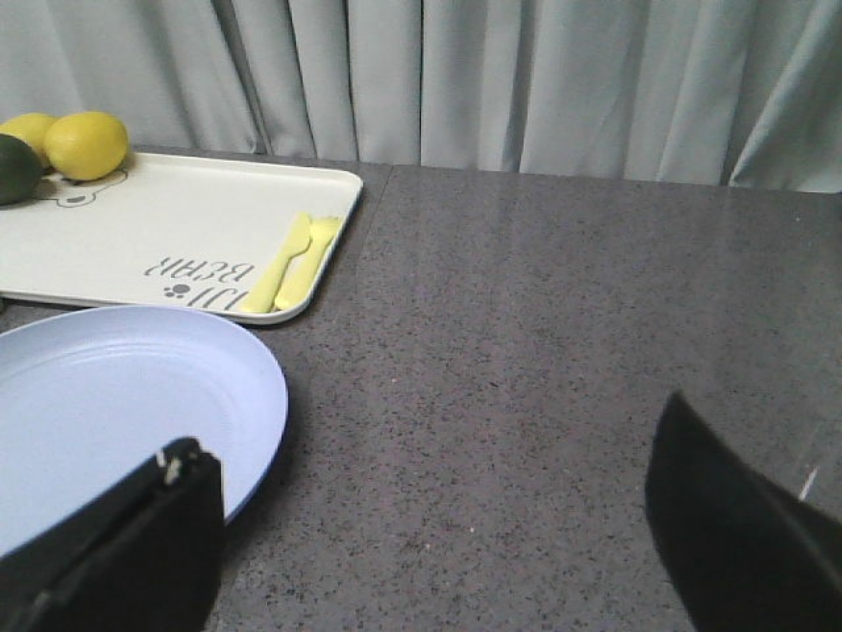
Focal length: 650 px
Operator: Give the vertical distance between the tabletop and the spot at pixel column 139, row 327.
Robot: 2.0 cm.
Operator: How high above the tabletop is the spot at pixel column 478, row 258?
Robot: 0.0 cm.
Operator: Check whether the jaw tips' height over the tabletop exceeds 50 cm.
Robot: No.
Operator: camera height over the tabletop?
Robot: 29.5 cm.
